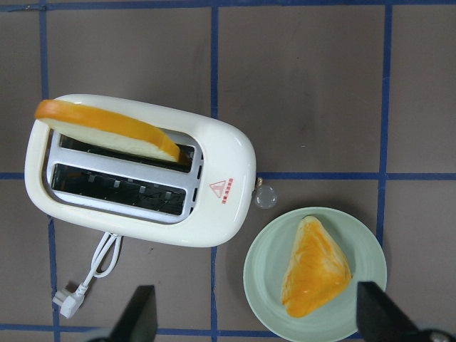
- State the up/down offset of the toaster seen at (192, 203) from the gripper's pointing line in the gripper's frame. Use m.
- up 0.013 meters
- Which way is the toaster seen at (192, 203) from the gripper, left or right?
- left
- How deep is the toaster seen at (192, 203) relative to the fingertips, in the gripper's pointing direction? Use m.
- roughly 0.159 meters
